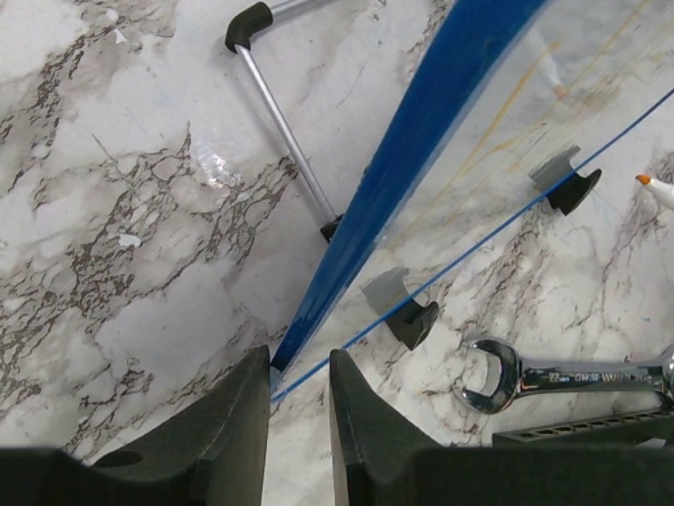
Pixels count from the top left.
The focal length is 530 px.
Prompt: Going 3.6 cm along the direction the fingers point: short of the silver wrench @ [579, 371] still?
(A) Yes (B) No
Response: (A) Yes

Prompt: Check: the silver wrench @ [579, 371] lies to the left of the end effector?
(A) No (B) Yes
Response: (A) No

